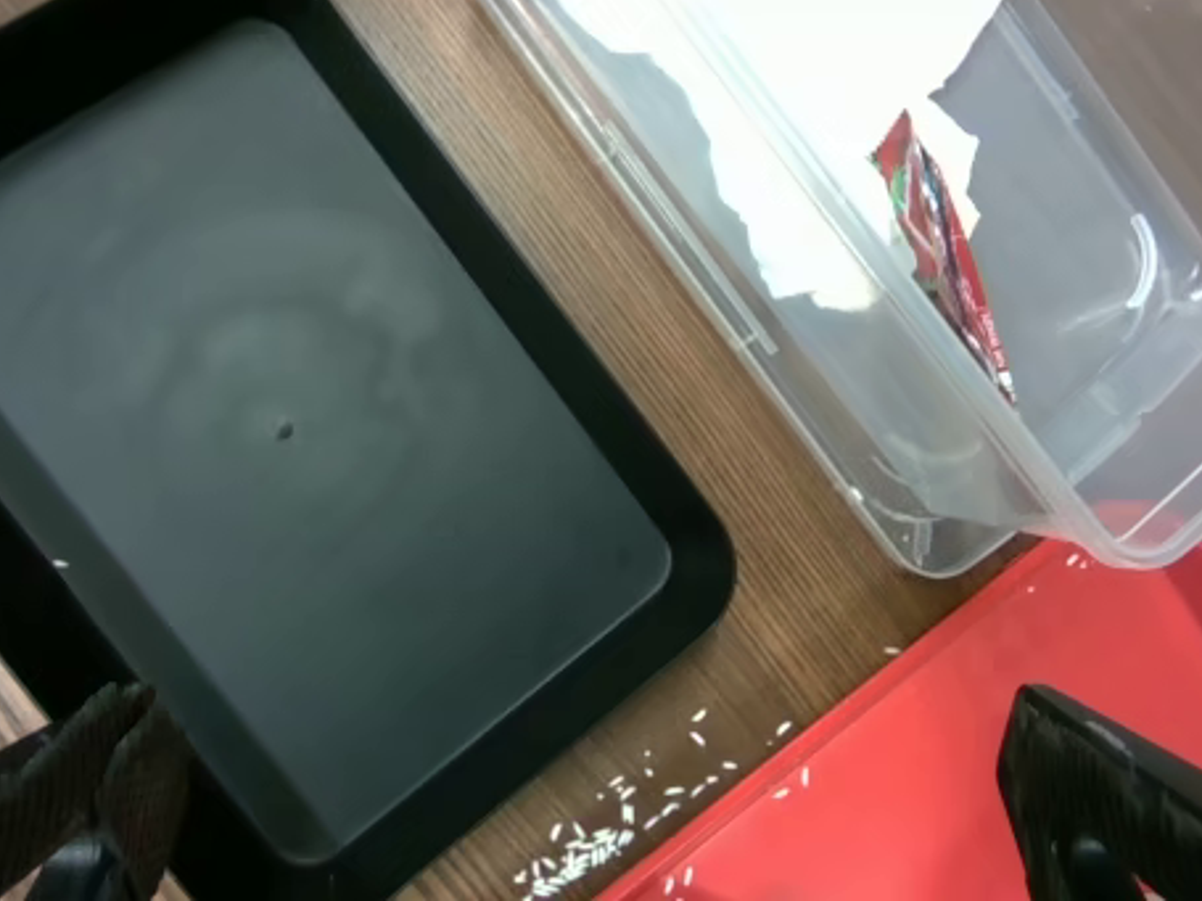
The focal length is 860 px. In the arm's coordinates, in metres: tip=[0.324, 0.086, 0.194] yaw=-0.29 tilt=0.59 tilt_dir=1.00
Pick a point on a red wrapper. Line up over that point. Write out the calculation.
Red wrapper: pixel (947, 268)
Going straight down, the gripper lands at: (482, 587)
Error right in the picture: about 0.140 m
Error up in the picture: about 0.104 m
Picture right, in the arm's axes = (cos(yaw), sin(yaw)) = (cos(-0.29), sin(-0.29)) = (0.958, -0.286)
Picture up, in the arm's axes = (-sin(yaw), cos(yaw)) = (0.286, 0.958)
Move = error right * picture right + error up * picture up = 0.140 * (0.958, -0.286) + 0.104 * (0.286, 0.958) = (0.164, 0.060) m
New position = tip + move = (0.324, 0.086) + (0.164, 0.060) = (0.488, 0.146) m
Distance to move = sqrt(0.164^2 + 0.060^2) = 0.175 m
Lined up already (within 0.02 m)? 0.175 >= 0.02, so no
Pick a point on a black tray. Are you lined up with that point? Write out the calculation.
Black tray: pixel (413, 561)
Going straight down, the gripper lands at: (482, 587)
Error right in the picture: about -0.024 m
Error up in the picture: about 0.008 m
Picture right, in the arm's axes = (cos(yaw), sin(yaw)) = (cos(-0.29), sin(-0.29)) = (0.958, -0.286)
Picture up, in the arm's axes = (-sin(yaw), cos(yaw)) = (0.286, 0.958)
Move = error right * picture right + error up * picture up = -0.024 * (0.958, -0.286) + 0.008 * (0.286, 0.958) = (-0.021, 0.015) m
New position = tip + move = (0.324, 0.086) + (-0.021, 0.015) = (0.303, 0.101) m
Distance to move = sqrt((-0.021)^2 + 0.015^2) = 0.026 m
Lined up (within 0.02 m)? 0.026 >= 0.02, so no
